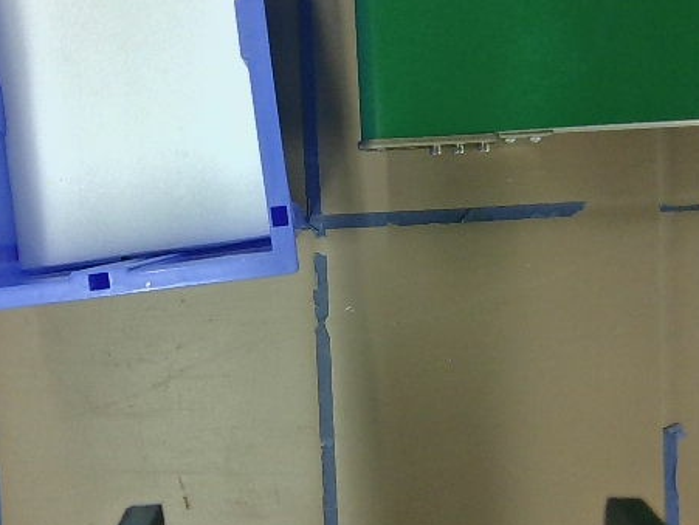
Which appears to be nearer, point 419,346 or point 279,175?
point 279,175

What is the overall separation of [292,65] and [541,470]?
0.33 m

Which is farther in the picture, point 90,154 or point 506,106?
point 90,154

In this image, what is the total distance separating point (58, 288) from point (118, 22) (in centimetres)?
20.0

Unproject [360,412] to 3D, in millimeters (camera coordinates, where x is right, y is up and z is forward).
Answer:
(8, -106, 508)

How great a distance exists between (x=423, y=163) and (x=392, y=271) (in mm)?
78

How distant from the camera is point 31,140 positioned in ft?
1.51

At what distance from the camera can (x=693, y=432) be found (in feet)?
1.67

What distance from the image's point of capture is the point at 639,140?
0.50m

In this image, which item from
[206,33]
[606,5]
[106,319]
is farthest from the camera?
[106,319]

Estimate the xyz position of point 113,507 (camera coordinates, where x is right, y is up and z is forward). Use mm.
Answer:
(-170, -177, 512)

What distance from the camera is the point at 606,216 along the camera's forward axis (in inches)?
19.68

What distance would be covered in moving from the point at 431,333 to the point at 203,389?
0.17 meters

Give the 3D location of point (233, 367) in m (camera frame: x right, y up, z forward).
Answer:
(-0.082, -0.075, 0.506)

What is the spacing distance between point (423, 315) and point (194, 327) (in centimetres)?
16.2

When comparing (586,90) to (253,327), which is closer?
(586,90)

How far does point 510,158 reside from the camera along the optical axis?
0.50 metres

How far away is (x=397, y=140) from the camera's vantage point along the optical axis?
0.43 meters

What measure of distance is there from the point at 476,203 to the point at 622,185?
3.94 inches

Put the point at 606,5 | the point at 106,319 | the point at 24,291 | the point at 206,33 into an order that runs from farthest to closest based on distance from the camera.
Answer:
1. the point at 106,319
2. the point at 206,33
3. the point at 606,5
4. the point at 24,291

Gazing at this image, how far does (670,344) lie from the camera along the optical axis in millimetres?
505

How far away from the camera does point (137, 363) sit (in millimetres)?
505

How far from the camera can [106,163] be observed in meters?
0.46
